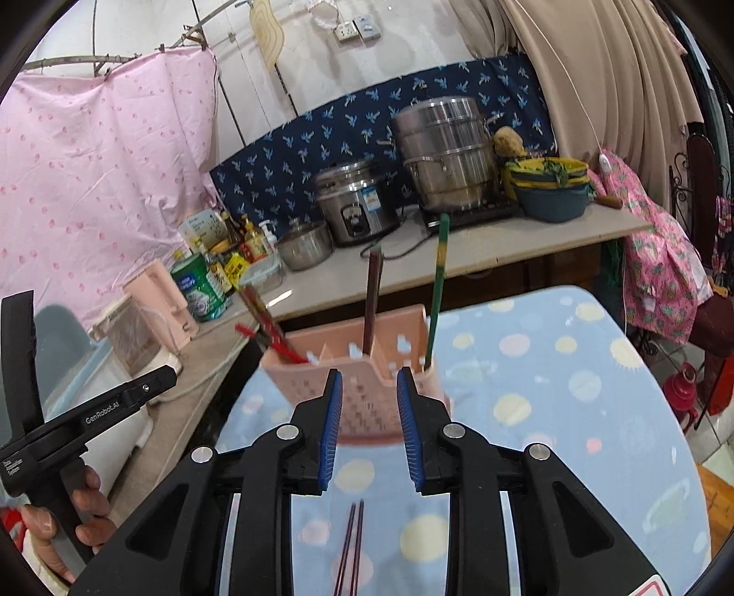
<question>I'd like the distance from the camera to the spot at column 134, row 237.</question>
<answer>Around 0.655 metres.</answer>
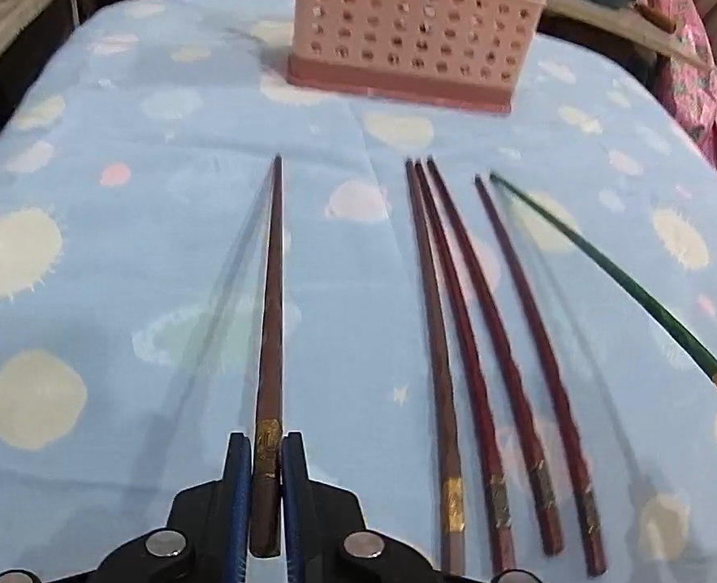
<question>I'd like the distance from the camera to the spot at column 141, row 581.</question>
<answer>Around 0.061 metres.</answer>
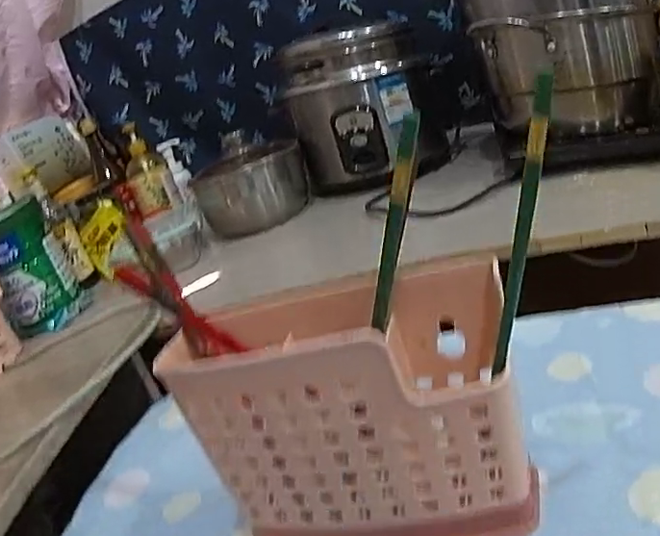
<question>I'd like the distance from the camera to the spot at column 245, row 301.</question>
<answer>Around 0.691 metres.</answer>
